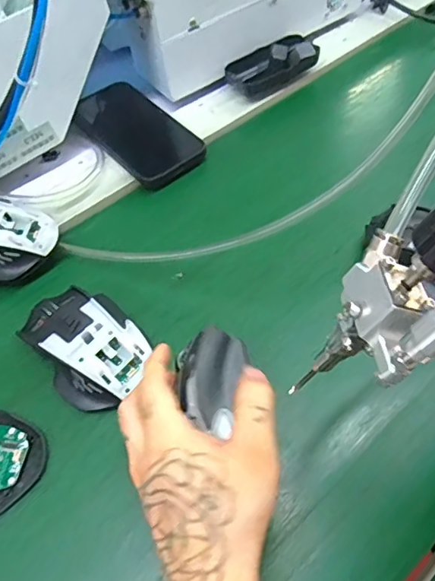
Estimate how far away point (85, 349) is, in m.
0.37
